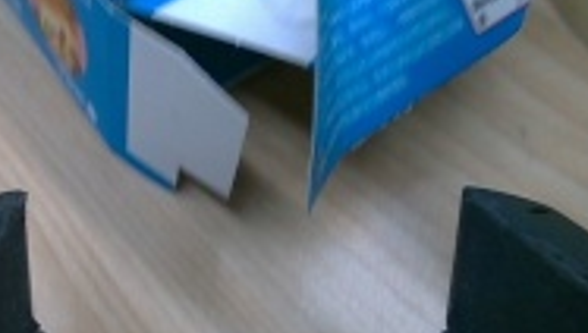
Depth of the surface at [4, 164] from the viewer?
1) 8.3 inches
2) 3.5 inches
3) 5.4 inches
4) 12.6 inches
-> 3) 5.4 inches
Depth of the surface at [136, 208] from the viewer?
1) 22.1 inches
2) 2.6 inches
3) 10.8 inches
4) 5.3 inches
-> 4) 5.3 inches
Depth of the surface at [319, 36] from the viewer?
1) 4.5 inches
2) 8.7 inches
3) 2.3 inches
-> 1) 4.5 inches
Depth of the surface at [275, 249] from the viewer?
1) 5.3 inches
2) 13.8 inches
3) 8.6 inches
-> 1) 5.3 inches
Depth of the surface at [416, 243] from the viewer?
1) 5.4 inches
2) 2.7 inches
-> 1) 5.4 inches
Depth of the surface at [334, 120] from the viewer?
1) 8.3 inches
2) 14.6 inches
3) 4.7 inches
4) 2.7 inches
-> 3) 4.7 inches
